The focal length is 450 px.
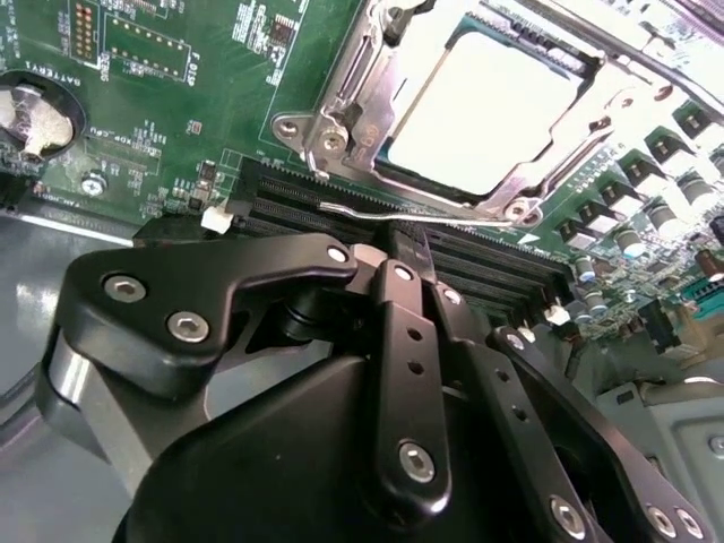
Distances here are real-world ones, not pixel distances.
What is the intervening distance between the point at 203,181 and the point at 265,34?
2.15 inches

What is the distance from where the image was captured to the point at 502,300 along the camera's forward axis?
198 millimetres

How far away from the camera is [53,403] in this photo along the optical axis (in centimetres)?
7.6

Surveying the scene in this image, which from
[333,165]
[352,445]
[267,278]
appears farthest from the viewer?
[333,165]

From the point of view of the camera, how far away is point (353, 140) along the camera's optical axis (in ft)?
0.424

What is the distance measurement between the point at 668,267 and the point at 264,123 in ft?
0.582

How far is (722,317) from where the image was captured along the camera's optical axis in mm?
199

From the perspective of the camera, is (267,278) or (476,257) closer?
(267,278)

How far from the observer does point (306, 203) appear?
0.148 meters

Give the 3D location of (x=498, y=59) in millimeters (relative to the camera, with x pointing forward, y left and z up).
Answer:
(108, -33, 51)

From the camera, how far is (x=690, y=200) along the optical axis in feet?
0.498

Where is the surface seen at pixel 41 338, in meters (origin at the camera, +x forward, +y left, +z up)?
(0.131, 0.095, -0.021)

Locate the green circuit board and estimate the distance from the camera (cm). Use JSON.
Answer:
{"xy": [226, 68], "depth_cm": 11.7}

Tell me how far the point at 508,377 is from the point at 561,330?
153 millimetres

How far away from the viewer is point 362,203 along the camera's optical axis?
6.11 inches

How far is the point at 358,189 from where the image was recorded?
15.1cm

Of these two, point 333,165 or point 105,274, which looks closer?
point 105,274

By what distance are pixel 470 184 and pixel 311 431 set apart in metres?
0.098

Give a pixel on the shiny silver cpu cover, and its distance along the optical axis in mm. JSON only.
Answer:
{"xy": [345, 96], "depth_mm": 117}
